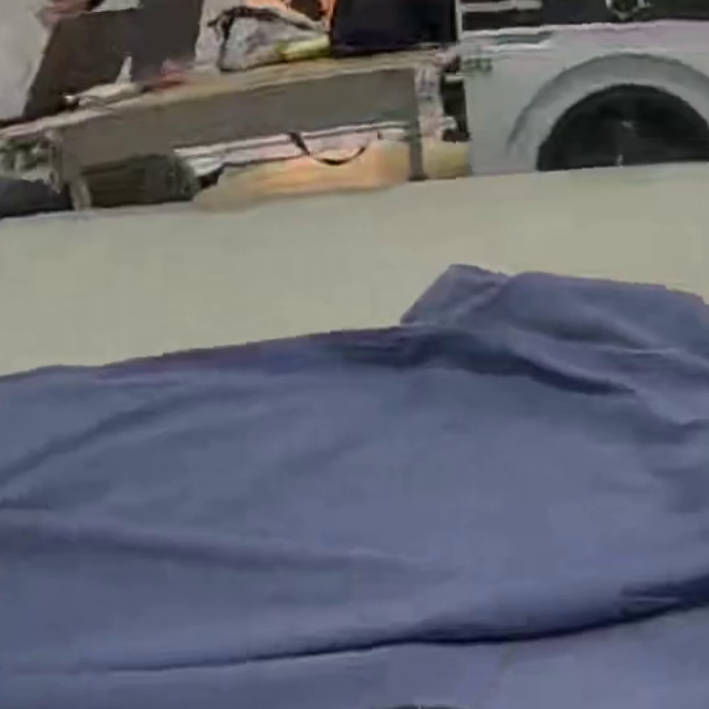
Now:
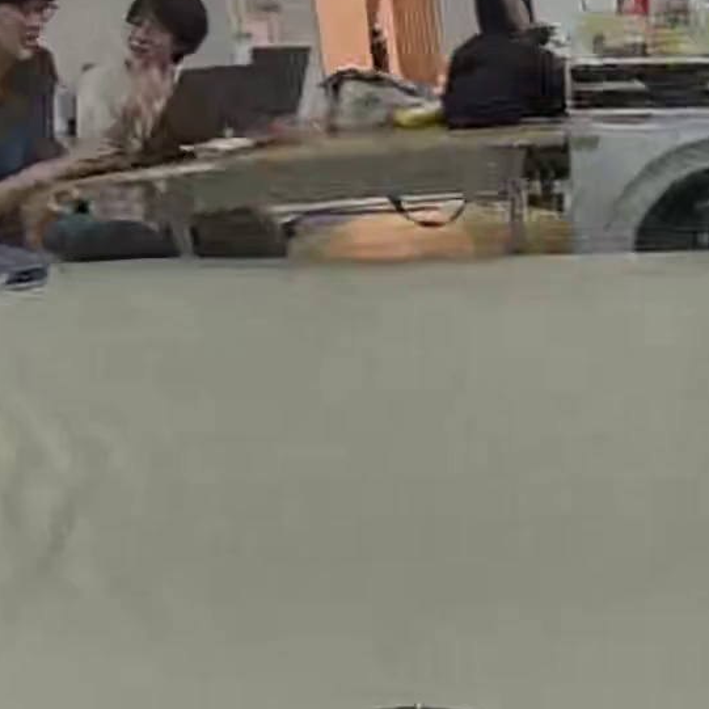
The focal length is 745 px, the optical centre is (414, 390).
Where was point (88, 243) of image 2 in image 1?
out of view
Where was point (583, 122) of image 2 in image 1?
[476, 45]
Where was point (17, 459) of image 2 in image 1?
out of view
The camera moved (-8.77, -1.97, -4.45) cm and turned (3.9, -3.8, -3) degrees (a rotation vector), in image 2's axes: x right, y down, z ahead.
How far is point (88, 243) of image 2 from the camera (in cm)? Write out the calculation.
Match in image 1: out of view, so can't triangulate
Depth by eye ≈ 164.3 cm
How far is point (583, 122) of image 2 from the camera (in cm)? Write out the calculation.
Match in image 1: (476, 45)
Lens distortion: too large to triangulate
Depth by eye ≈ 128.6 cm
